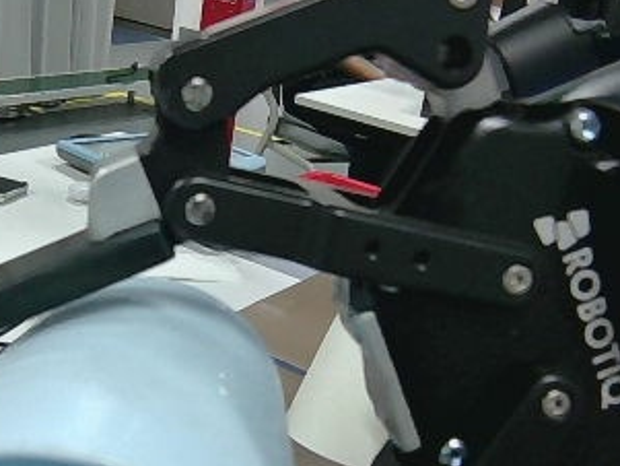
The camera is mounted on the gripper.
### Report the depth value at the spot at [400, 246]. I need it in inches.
Approx. 6.5in

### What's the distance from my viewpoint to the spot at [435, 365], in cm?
Approx. 17.9cm

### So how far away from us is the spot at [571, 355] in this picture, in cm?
Approx. 18.2cm

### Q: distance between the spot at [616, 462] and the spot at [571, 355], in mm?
Approx. 25mm

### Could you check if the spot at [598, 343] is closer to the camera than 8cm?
Nope

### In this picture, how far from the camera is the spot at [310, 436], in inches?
Approx. 22.3in

